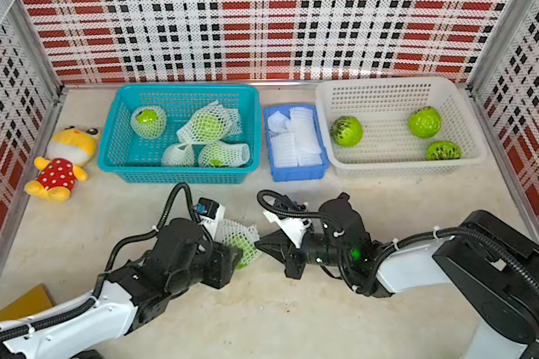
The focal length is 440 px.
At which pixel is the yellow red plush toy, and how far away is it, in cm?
(73, 147), 101.4 cm
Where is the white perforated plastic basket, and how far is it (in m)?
(397, 147), 1.098 m
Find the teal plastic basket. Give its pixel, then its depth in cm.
(186, 133), 100.0 cm
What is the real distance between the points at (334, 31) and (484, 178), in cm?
51.3
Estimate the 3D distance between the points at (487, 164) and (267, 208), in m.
0.678
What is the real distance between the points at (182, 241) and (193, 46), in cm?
66.7
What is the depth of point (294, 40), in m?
1.188
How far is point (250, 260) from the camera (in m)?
0.866
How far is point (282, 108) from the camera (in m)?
1.106
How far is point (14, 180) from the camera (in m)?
1.085
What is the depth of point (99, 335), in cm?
55.9
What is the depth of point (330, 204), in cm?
75.5
